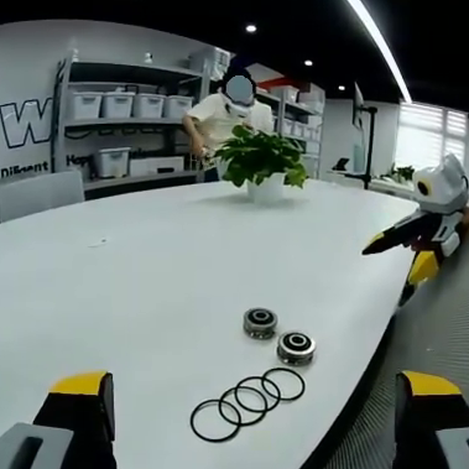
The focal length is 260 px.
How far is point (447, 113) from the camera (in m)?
3.883
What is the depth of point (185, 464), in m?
0.147
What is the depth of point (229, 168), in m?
0.968
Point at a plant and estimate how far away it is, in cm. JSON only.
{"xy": [255, 154], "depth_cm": 91.4}
